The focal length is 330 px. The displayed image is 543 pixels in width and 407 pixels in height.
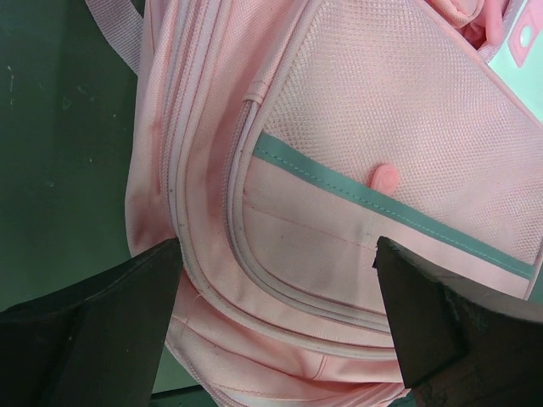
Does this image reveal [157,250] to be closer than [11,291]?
Yes

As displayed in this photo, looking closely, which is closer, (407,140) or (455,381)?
(455,381)

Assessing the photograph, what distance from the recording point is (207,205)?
13.5 centimetres

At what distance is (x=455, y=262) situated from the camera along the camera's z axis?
19.3 centimetres

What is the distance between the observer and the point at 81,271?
0.187 meters

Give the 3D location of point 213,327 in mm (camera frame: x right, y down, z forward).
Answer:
(-30, 59, 158)

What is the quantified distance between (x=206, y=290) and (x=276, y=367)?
7.4cm

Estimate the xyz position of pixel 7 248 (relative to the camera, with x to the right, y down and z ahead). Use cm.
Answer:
(-13.8, 2.3, 16.8)

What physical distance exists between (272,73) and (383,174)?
68mm

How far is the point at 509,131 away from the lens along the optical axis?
196mm

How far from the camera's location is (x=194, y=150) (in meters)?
0.127

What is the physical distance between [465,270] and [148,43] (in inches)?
8.17

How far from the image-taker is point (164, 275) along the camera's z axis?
12.6 centimetres

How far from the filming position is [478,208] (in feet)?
0.642

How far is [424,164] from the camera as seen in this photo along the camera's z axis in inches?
6.42

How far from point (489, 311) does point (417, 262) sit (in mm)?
42

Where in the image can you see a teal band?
(339,178)

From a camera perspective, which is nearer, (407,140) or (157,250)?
(157,250)
